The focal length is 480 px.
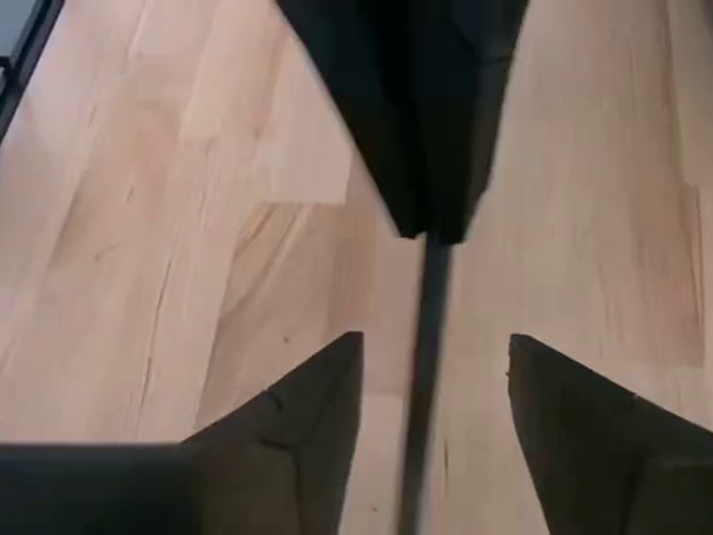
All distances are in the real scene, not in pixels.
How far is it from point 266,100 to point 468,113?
182 millimetres

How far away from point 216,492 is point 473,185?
6.9 centimetres

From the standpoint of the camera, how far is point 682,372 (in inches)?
6.20

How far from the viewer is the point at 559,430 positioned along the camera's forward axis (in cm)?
7.6

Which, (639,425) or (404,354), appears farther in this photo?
(404,354)

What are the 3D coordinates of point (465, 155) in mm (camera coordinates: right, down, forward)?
(20, -20, 86)

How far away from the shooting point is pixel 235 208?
0.224 metres

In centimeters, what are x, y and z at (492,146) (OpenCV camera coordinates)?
(2.6, -2.3, 9.0)

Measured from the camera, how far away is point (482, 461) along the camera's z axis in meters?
0.163

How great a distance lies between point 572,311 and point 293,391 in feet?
0.440

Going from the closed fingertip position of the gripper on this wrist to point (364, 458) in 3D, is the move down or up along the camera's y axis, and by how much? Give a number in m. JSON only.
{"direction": "down", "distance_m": 0.050}

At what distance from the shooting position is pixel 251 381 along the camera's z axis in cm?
19.3

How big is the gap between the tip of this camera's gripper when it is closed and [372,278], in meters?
0.091

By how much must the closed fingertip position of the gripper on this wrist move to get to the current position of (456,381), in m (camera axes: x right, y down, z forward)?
(0.017, 0.023, 0.067)

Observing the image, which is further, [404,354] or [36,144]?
[36,144]

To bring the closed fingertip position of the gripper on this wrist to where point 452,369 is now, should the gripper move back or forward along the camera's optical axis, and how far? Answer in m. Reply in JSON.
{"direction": "forward", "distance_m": 0.069}

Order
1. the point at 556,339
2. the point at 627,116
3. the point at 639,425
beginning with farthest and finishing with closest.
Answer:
the point at 627,116
the point at 556,339
the point at 639,425

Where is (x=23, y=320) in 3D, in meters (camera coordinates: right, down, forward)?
(-0.149, 0.024, 0.228)

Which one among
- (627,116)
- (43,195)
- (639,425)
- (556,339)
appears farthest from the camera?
(43,195)

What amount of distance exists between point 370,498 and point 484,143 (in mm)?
133

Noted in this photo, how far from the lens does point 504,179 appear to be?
199mm

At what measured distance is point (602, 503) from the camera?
0.208ft

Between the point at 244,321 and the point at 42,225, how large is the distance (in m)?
0.122

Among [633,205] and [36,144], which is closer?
[633,205]

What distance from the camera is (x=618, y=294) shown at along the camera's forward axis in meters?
0.171

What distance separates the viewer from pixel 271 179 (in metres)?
0.225

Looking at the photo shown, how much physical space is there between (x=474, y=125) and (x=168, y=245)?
17.8 centimetres
